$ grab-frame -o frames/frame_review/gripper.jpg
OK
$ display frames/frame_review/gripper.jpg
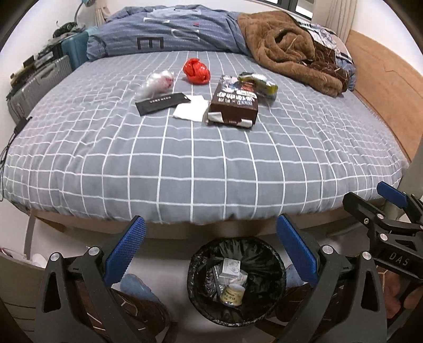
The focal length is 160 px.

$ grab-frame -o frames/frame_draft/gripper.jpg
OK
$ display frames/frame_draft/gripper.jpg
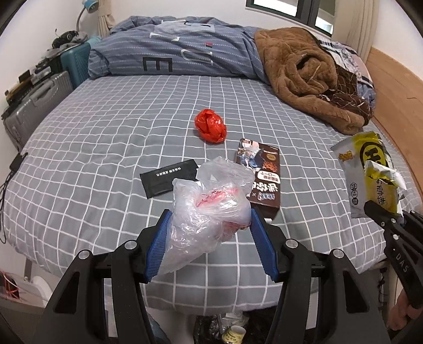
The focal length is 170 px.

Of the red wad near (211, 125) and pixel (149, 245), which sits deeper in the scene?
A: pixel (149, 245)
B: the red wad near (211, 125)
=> B
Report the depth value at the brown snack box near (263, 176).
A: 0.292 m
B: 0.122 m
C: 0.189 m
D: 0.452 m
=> A
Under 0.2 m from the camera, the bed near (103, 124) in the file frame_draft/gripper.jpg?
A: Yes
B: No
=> B
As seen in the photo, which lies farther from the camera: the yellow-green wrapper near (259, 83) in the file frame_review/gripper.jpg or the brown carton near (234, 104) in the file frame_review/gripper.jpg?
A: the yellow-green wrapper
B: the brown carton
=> A
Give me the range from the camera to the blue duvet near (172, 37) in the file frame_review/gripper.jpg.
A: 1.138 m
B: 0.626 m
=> B
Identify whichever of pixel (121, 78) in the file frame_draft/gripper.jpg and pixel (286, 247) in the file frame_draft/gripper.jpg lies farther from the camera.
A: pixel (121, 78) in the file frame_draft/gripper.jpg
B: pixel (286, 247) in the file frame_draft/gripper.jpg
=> A
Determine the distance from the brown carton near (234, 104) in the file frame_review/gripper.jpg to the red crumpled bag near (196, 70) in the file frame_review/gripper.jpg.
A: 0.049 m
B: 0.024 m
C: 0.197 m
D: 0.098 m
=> C
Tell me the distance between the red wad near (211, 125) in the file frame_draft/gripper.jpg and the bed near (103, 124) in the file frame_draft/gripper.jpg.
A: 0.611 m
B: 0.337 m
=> B
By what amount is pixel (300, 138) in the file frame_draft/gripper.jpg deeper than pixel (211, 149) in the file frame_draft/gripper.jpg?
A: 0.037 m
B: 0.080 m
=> B
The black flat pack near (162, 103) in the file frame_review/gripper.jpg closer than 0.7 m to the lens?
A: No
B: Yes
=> B
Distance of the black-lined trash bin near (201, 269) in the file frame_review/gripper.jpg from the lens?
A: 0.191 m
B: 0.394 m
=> B
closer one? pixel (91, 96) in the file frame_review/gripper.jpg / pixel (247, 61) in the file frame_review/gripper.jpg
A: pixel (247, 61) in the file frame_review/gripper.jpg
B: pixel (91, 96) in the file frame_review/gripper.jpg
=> B
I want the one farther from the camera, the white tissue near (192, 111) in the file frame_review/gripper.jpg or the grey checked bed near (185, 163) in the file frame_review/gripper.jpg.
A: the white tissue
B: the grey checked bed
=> A
